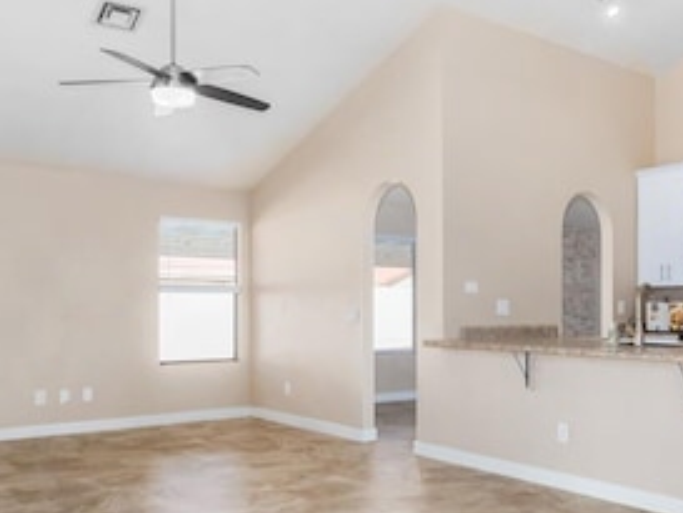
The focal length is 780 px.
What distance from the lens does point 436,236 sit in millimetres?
5726

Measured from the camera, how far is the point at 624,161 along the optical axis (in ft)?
22.4

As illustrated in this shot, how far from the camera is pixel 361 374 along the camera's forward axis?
21.7 feet

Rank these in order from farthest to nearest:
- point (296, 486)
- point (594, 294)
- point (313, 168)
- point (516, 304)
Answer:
point (594, 294)
point (313, 168)
point (516, 304)
point (296, 486)

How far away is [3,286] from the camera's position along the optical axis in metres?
7.08

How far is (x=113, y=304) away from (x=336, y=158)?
2.54 meters

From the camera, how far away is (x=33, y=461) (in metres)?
6.05

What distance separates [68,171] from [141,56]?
201 centimetres

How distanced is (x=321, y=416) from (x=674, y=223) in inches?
141

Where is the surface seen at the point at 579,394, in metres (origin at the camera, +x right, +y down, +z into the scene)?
(1.48, 0.85, 4.67)

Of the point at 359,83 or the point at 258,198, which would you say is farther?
the point at 258,198

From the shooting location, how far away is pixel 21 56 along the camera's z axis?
575 centimetres

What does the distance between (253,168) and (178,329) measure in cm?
178

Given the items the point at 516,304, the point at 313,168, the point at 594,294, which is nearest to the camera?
the point at 516,304

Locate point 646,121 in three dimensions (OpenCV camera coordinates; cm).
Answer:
(286, -125, 706)

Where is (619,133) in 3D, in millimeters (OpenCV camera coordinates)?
(2500, -1093, 6806)

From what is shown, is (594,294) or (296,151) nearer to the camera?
(296,151)

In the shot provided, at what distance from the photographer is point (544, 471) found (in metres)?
4.88

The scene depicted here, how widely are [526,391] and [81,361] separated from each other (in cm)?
429

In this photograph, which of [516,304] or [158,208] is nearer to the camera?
[516,304]

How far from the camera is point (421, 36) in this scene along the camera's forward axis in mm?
6034

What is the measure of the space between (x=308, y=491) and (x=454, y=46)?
335cm

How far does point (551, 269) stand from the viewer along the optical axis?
625 cm
